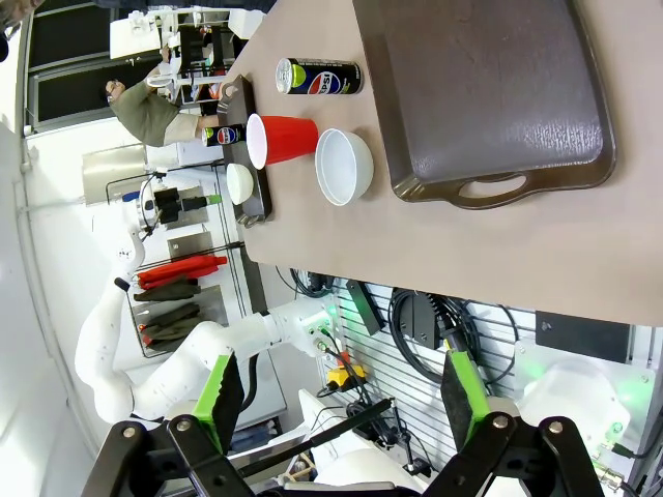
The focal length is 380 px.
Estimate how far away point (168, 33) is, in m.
2.484
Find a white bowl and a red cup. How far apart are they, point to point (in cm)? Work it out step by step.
White bowl: pixel (238, 175), depth ~ 93.2 cm
Red cup: pixel (277, 139), depth ~ 59.7 cm
Gap across the image ~ 15.4 cm
Depth gap = 93.2 - 59.7 = 33.5 cm
Distance = sqrt(gap across the image**2 + depth gap**2) = sqrt(15.4**2 + 33.5**2) = 36.9 cm
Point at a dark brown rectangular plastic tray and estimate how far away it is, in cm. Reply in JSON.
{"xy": [489, 92], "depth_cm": 33.0}
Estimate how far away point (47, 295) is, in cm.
303.6
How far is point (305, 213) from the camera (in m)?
0.766
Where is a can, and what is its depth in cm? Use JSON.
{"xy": [300, 77], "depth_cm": 45.1}
